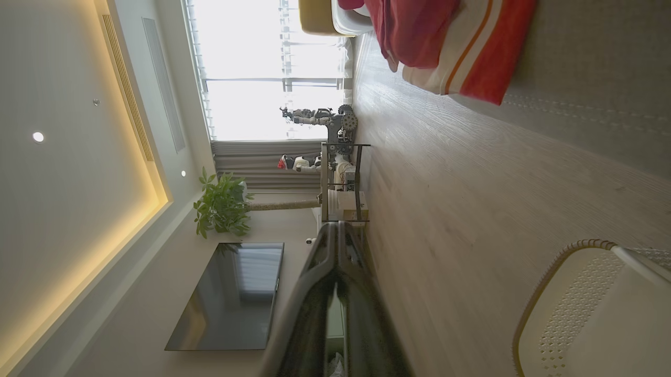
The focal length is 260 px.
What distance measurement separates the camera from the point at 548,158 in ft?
1.79

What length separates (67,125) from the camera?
2.33m

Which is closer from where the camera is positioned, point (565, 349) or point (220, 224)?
point (565, 349)

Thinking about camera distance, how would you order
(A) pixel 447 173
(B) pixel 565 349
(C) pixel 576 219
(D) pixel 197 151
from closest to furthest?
(B) pixel 565 349
(C) pixel 576 219
(A) pixel 447 173
(D) pixel 197 151

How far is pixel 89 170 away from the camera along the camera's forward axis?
253.8 cm

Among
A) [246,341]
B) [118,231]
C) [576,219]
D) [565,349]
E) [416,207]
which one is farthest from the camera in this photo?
[118,231]

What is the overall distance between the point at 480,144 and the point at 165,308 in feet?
9.84

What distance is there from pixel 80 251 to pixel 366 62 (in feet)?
10.77

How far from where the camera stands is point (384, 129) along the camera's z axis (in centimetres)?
195.0

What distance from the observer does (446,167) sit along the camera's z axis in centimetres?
100.6

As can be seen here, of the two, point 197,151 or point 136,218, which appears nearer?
point 136,218

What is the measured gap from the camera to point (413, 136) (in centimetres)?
135.7

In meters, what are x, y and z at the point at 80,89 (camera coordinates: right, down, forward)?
(-2.496, -0.980, 2.476)

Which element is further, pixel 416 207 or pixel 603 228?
pixel 416 207

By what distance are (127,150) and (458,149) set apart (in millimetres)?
3601

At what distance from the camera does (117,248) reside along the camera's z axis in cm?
266.4

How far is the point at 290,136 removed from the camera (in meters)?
4.09

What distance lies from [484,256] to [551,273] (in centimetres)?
45.9

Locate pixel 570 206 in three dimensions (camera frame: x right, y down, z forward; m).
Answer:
(0.460, 0.034, 0.496)

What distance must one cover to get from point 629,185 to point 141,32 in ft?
14.20

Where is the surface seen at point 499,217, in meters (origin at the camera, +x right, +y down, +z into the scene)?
(0.453, 0.079, 0.710)

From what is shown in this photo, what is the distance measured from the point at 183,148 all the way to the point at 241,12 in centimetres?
214.3

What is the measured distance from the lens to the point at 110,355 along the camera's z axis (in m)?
2.09
